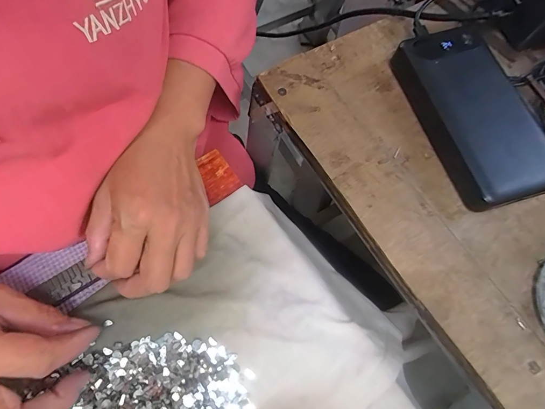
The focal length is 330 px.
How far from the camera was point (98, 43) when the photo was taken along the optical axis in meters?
0.153

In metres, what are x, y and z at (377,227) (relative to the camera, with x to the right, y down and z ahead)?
(0.079, 0.017, 0.260)

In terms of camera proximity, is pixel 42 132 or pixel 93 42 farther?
pixel 42 132

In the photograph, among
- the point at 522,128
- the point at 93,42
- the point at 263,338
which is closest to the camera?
the point at 93,42

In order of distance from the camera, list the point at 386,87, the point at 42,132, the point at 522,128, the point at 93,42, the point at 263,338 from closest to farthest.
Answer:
the point at 93,42 → the point at 42,132 → the point at 263,338 → the point at 522,128 → the point at 386,87

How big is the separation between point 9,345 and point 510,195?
336 millimetres

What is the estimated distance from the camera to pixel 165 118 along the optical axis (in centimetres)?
23.0

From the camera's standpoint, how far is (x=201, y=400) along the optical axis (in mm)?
220

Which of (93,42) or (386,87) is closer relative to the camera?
(93,42)

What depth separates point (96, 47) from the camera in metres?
0.153

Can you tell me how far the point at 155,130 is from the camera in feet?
0.733

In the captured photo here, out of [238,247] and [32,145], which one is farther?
[238,247]

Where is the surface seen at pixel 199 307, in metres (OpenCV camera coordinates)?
(-0.055, 0.076, 0.243)

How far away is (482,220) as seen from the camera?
0.893ft

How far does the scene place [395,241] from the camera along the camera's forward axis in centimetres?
25.7

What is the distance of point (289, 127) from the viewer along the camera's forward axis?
11.34 inches

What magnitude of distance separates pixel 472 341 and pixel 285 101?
225 mm

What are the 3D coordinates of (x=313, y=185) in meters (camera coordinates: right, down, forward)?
(0.107, -0.051, 0.901)

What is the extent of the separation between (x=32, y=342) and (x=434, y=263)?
26.5cm

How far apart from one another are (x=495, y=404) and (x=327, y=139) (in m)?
0.215

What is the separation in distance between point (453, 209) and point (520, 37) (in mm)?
178

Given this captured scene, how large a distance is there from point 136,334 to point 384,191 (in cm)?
21.6

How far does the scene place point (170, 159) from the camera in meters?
0.224
